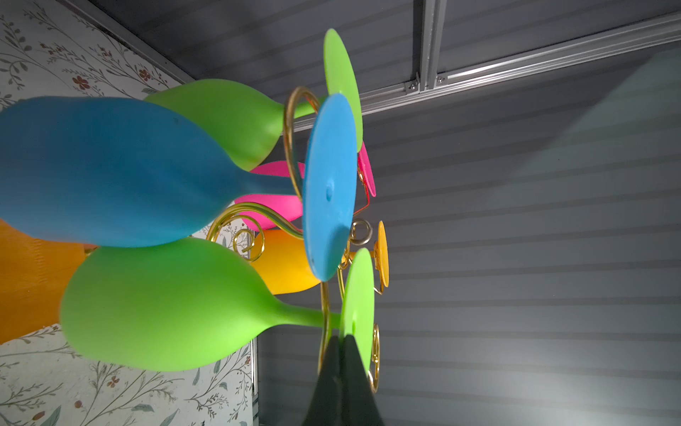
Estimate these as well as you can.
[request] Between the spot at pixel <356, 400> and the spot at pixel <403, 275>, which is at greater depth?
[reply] spot at pixel <403, 275>
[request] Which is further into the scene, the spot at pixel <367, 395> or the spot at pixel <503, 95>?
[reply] spot at pixel <503, 95>
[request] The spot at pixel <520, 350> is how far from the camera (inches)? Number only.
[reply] 18.2
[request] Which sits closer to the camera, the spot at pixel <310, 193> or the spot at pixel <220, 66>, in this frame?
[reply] spot at pixel <310, 193>
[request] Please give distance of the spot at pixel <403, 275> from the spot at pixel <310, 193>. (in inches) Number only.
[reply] 19.5
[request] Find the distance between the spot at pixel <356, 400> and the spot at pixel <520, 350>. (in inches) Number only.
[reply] 22.2
